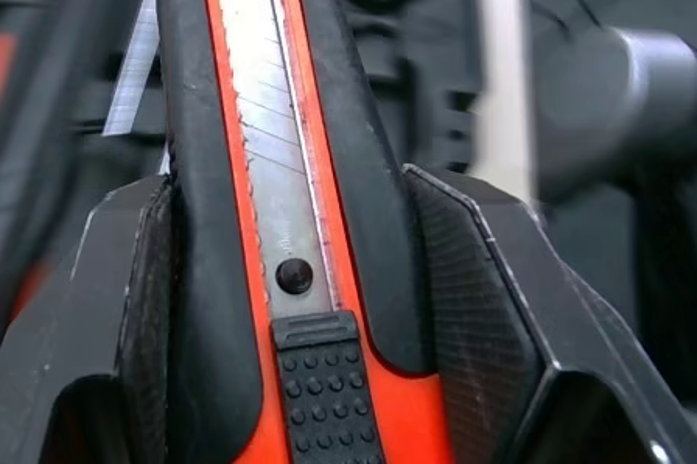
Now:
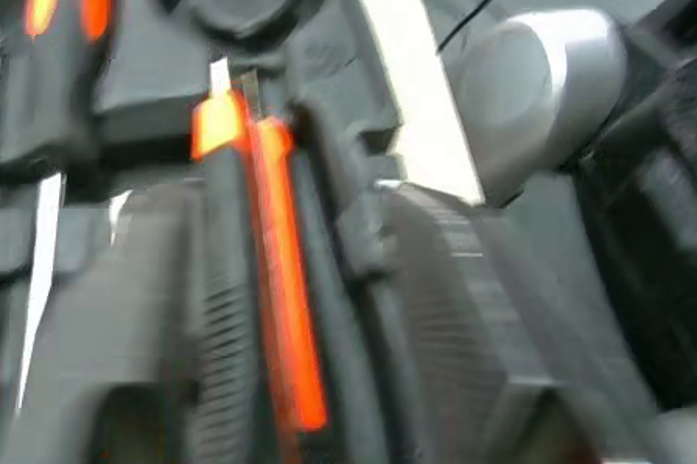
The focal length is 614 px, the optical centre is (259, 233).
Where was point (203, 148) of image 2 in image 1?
hidden
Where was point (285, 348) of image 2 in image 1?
hidden
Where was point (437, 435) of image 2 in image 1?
on the gripper
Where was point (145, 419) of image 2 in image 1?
on the gripper
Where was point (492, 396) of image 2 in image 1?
on the gripper
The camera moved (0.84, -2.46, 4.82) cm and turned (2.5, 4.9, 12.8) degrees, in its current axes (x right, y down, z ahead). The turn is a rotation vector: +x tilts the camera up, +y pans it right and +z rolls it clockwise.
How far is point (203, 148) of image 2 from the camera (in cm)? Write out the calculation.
Match in image 1: hidden, so can't triangulate
Depth by eye ≈ 14.2 cm
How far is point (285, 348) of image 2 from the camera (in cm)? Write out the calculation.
Match in image 1: hidden, so can't triangulate
Depth by eye ≈ 13.1 cm
